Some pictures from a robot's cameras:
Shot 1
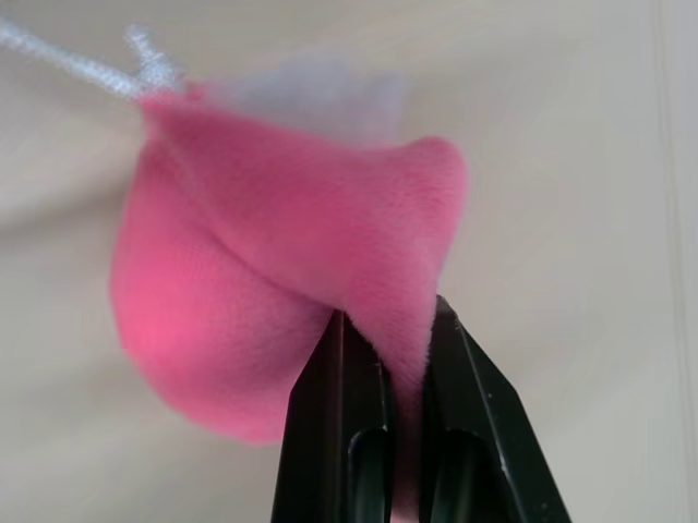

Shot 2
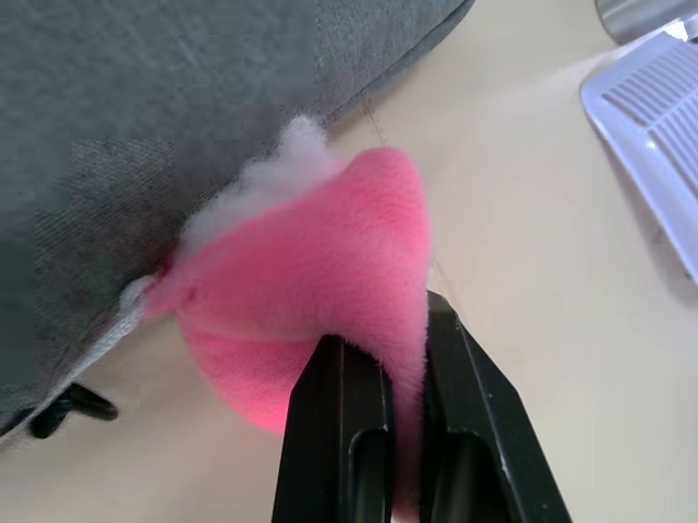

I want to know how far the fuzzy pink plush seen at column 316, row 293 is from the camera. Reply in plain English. The distance between the lens and the fuzzy pink plush seen at column 316, row 293 is 7.0 centimetres.
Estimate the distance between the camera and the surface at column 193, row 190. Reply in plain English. Seen from the camera, the surface at column 193, row 190 lies at a depth of 8.7 centimetres.
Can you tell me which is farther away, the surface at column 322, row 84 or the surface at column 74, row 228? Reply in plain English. Of the surface at column 322, row 84 and the surface at column 74, row 228, the camera is farther from the surface at column 322, row 84.
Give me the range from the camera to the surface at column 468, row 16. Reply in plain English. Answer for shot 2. Along the camera's viewing axis, the surface at column 468, row 16 is 17.2 centimetres out.
